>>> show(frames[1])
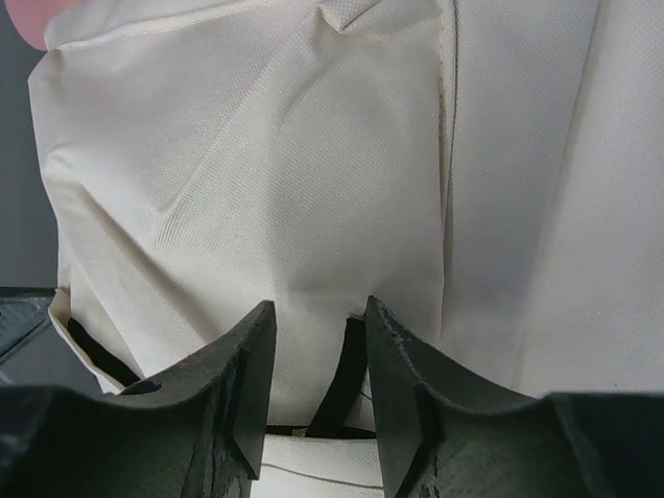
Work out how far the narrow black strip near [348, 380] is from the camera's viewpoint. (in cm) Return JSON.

{"value_cm": 15.1}

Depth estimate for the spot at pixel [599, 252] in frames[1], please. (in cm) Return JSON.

{"value_cm": 12.9}

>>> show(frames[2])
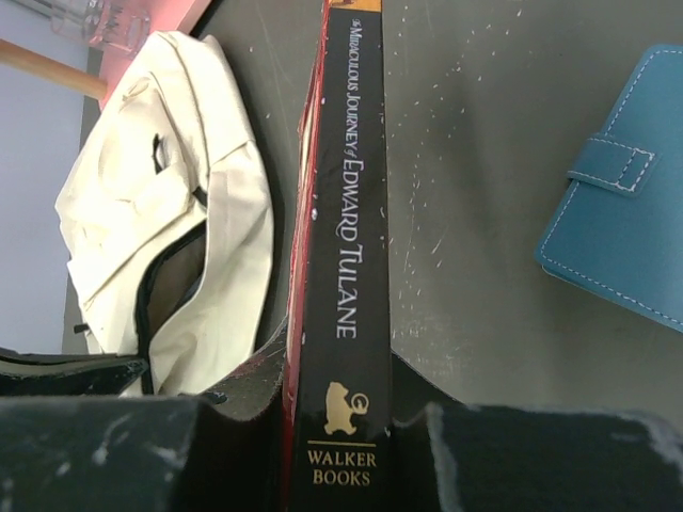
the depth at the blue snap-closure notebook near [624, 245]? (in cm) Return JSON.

{"value_cm": 17.6}

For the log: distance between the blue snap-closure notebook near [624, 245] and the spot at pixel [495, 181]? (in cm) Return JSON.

{"value_cm": 8.2}

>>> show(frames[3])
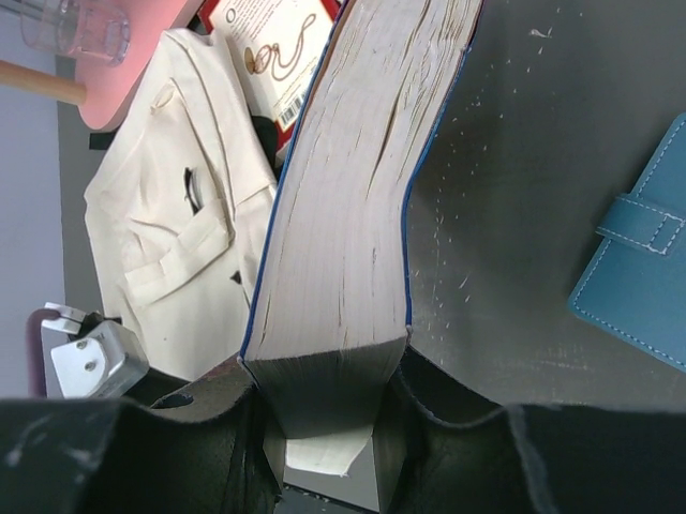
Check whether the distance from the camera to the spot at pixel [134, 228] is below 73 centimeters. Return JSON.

{"value": true}

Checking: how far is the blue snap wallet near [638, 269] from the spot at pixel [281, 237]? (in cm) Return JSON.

{"value_cm": 18.5}

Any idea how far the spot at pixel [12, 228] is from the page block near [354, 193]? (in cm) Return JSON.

{"value_cm": 83.2}

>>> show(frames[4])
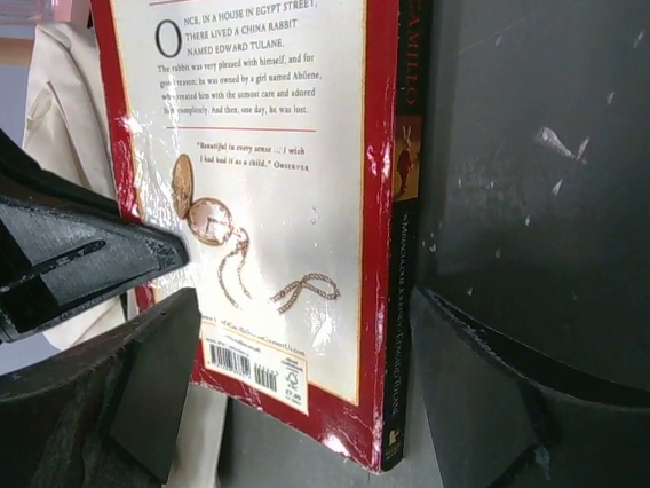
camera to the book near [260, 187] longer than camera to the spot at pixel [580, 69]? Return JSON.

{"value": true}

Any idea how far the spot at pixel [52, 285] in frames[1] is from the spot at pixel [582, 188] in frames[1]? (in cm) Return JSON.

{"value_cm": 50.5}

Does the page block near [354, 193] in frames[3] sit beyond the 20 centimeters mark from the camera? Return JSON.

{"value": false}

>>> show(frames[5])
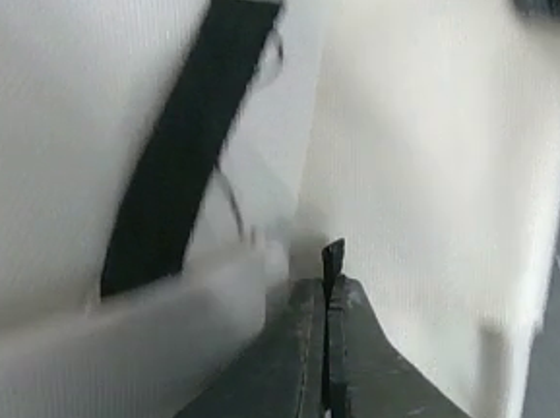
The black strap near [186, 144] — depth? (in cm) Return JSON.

{"value_cm": 14.2}

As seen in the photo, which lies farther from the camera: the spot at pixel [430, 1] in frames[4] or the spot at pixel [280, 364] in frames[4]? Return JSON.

{"value": "spot at pixel [280, 364] in frames[4]"}

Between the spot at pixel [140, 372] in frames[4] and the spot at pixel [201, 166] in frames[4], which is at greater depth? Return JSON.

{"value": "spot at pixel [201, 166] in frames[4]"}

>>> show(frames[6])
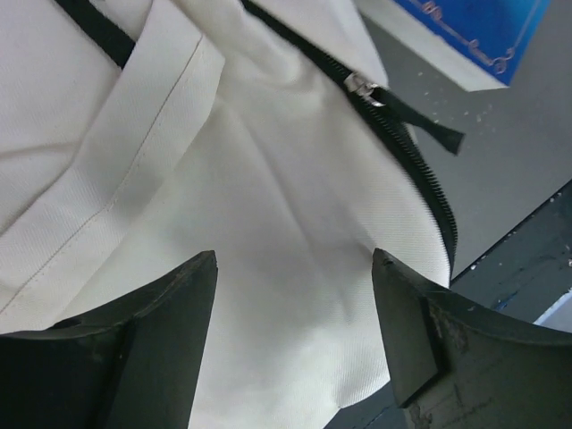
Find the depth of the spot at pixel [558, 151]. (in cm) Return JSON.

{"value_cm": 30.5}

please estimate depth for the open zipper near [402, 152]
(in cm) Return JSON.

{"value_cm": 14.4}

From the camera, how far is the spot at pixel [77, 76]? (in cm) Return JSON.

{"value_cm": 12.7}

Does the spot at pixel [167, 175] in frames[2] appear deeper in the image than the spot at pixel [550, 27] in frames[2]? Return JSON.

{"value": true}

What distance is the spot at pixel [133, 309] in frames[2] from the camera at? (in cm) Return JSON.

{"value_cm": 40.2}

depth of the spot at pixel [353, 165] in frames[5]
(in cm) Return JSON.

{"value_cm": 15.2}

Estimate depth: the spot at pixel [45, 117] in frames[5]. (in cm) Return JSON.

{"value_cm": 13.8}

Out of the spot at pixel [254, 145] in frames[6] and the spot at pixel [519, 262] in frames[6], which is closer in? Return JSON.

{"value": "spot at pixel [254, 145] in frames[6]"}

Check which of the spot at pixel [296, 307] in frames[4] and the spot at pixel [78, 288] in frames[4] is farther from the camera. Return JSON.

{"value": "spot at pixel [78, 288] in frames[4]"}

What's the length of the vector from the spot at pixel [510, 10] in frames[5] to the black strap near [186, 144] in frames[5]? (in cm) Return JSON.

{"value_cm": 7.0}

